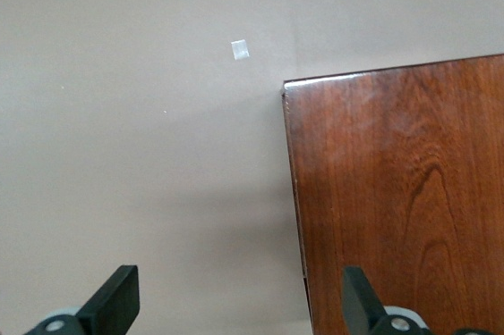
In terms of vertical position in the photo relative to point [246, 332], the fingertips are further up.
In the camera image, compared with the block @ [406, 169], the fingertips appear lower.
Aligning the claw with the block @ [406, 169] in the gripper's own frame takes 0.171 m to the right and 0.014 m up.
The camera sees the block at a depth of 0.388 m.
